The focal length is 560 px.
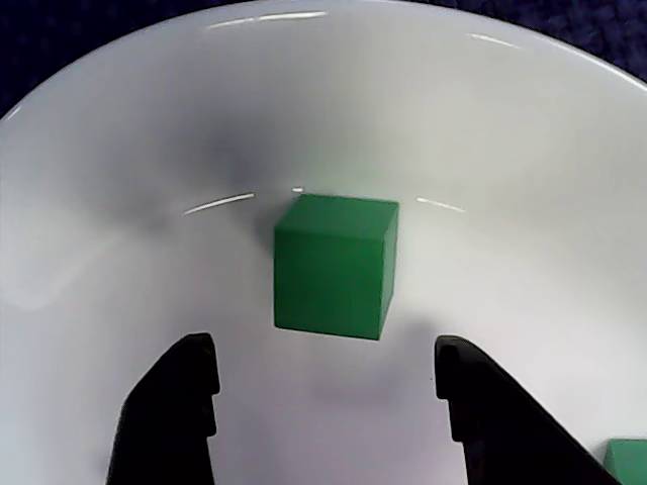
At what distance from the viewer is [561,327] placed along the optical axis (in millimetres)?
110

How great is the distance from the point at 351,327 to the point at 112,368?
7.5cm

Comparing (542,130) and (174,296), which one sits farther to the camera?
(174,296)

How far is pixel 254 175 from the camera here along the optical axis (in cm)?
10.8

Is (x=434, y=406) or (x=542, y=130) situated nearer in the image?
(x=542, y=130)

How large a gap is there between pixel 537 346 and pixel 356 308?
1.77 inches

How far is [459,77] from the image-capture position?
0.084 metres

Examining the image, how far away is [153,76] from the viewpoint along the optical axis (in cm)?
8.9

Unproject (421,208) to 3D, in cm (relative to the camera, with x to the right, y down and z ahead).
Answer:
(1.1, -0.6, 10.8)

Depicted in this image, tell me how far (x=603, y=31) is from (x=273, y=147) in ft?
0.218

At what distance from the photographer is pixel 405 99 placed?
0.295ft

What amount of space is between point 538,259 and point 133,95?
3.31 inches

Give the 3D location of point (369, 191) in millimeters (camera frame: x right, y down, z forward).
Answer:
(1, -9, 107)

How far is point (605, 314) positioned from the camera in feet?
0.350

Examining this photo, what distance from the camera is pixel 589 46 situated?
89 mm

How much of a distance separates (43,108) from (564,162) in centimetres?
9.9

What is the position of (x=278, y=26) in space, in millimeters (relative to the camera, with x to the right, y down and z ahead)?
(-14, -34, 82)

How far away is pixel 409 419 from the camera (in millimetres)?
126

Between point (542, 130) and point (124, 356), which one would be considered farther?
point (124, 356)

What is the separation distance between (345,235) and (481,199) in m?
0.029

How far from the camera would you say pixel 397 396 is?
124 mm
